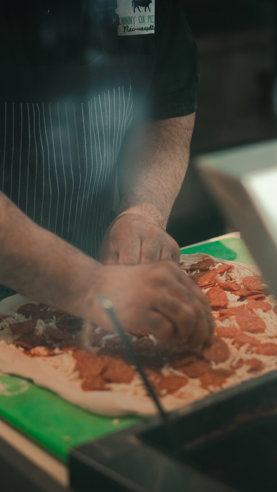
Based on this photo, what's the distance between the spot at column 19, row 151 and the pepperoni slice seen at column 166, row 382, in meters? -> 0.469
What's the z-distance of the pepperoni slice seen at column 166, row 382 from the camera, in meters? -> 0.937
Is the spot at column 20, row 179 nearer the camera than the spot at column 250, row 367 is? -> no
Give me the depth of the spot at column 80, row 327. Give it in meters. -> 1.081
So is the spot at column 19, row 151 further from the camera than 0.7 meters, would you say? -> yes
